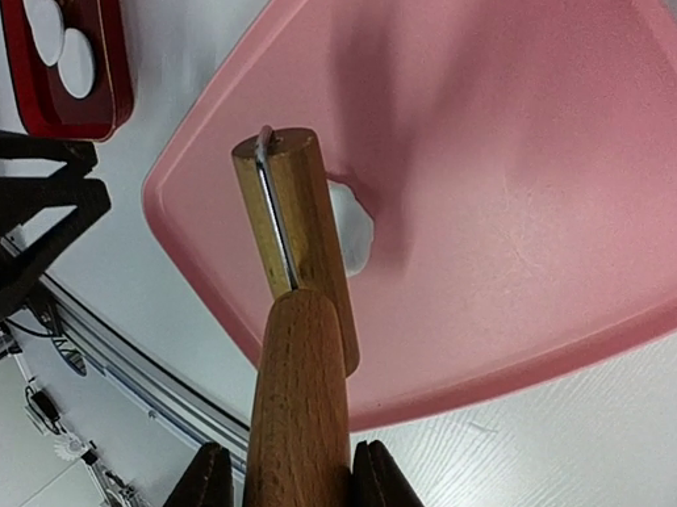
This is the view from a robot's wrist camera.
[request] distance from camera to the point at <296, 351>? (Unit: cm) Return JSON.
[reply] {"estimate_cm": 11.9}
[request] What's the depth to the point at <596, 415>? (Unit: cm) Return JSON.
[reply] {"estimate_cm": 20.8}
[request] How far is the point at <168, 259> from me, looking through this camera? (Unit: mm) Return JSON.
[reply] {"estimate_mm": 326}
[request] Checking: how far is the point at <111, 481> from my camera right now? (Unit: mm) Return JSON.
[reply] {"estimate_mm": 778}
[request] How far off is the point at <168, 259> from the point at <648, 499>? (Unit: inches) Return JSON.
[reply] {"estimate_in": 14.9}
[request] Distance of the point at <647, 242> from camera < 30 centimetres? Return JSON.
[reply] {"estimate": true}
